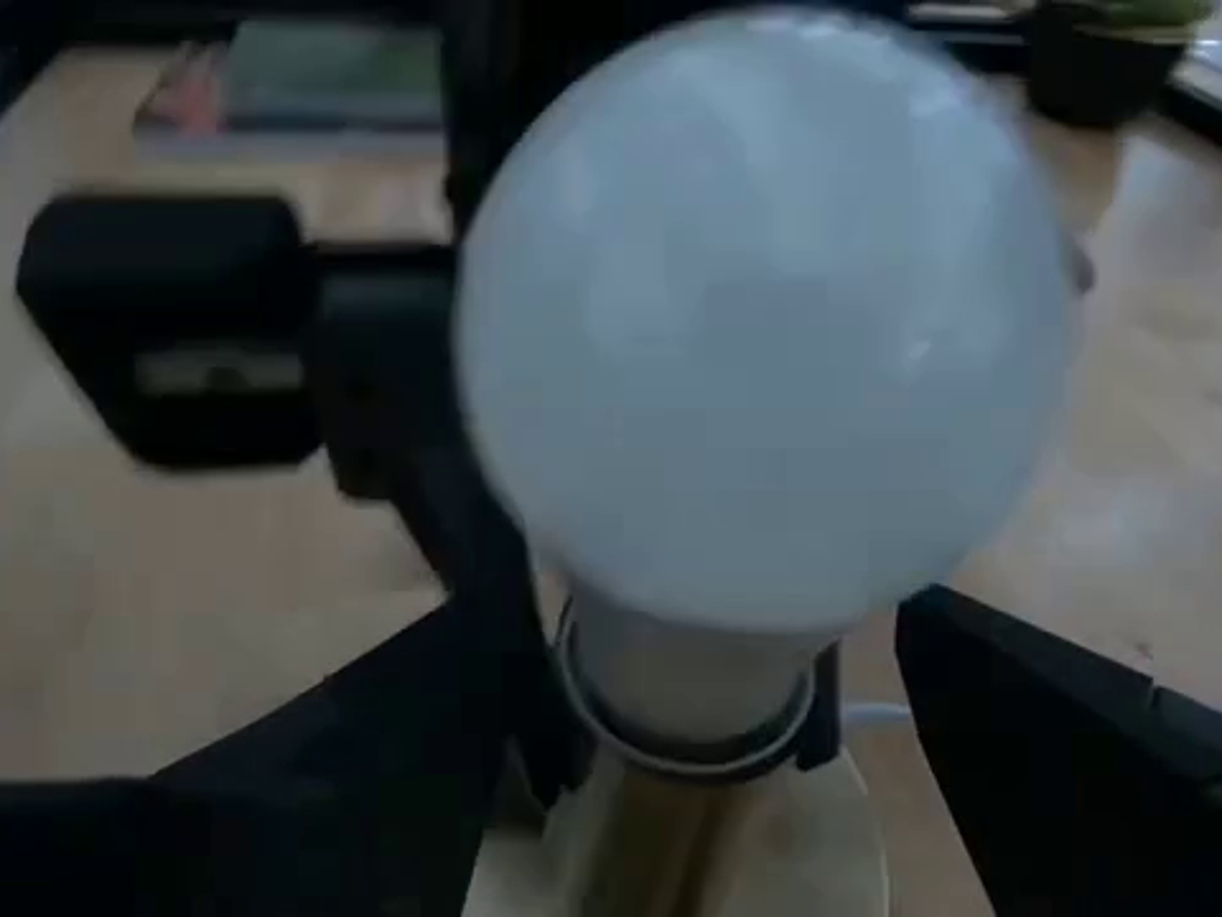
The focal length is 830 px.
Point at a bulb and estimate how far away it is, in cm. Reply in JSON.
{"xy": [762, 329], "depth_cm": 5.5}
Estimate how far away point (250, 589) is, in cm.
21.7
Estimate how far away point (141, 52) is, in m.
0.493
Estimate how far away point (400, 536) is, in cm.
23.6
